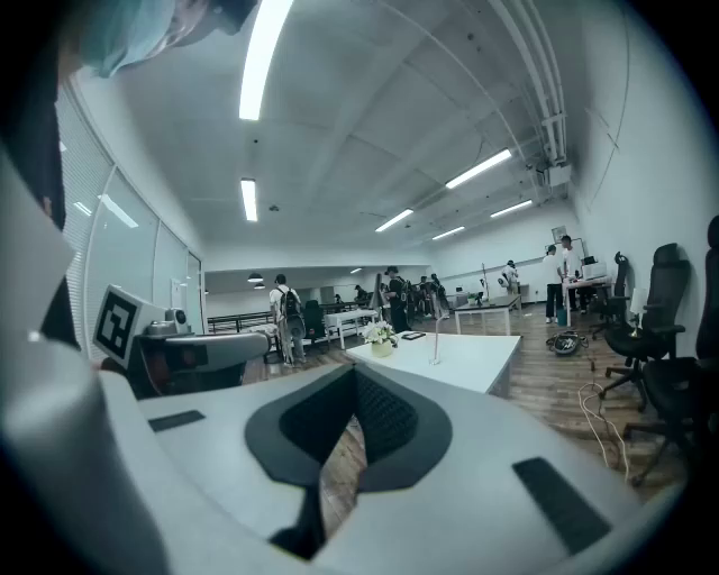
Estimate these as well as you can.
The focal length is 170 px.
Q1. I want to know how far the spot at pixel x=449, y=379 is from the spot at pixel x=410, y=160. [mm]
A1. 3671

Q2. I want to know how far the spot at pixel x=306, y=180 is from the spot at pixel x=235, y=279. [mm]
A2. 4703

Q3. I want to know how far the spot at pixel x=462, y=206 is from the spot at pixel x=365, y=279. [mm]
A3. 4009

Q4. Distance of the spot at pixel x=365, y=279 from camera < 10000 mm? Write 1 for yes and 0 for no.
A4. 1

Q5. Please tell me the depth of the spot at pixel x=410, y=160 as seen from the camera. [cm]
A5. 283

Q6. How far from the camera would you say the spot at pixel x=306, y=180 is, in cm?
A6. 321

